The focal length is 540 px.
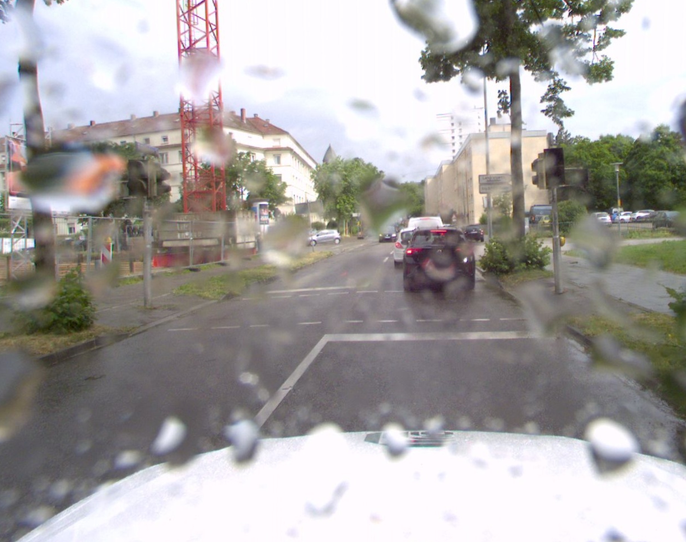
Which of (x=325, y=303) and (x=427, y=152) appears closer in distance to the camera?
(x=325, y=303)

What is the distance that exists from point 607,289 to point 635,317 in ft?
10.8

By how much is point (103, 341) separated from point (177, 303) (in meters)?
4.27

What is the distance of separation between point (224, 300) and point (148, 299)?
2.24m

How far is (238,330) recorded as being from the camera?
911 cm

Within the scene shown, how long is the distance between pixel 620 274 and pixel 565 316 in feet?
17.9

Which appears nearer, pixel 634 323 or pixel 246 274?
pixel 634 323

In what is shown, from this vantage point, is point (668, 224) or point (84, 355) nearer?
point (84, 355)

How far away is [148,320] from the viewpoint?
10.9 m

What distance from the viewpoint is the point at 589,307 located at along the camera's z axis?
8.89 meters

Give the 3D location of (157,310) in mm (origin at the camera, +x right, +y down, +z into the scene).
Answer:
(-3767, 759, 11892)

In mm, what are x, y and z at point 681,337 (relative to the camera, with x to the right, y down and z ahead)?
(2849, 549, 4330)

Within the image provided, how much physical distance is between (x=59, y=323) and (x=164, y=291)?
6.24m

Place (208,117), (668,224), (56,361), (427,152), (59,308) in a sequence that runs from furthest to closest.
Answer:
(668,224)
(208,117)
(427,152)
(59,308)
(56,361)

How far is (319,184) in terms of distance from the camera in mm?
71522

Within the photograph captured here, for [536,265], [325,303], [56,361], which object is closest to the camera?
[56,361]

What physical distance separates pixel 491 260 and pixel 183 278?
1031 cm

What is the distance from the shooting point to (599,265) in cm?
1487

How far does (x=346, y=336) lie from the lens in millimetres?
7927

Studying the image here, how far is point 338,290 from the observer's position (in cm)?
1362

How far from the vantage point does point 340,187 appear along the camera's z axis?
70040 millimetres

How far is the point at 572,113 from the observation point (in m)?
15.7

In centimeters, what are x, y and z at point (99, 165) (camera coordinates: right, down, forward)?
(-2068, -919, 4891)
